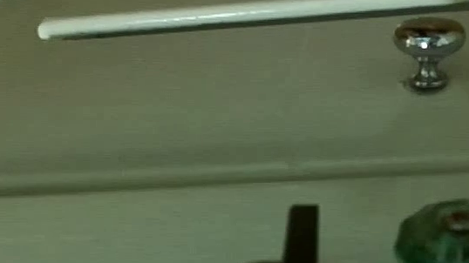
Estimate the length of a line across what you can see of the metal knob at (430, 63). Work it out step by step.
True span ≈ 3.2 cm
Edges: (430, 17), (430, 91)
Span in pixels = 91 - 17 = 74 px
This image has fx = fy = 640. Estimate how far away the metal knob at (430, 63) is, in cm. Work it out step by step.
Depth = focal length * true span / span in pixels = 640 * 3.2 / 74 = 27.7 cm
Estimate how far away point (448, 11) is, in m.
0.356
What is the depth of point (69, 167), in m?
0.257
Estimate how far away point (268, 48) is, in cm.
34.0
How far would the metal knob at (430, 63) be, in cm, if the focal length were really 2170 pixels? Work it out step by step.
Depth = focal length * true span / span in pixels = 2170 * 3.2 / 74 = 93.8 cm
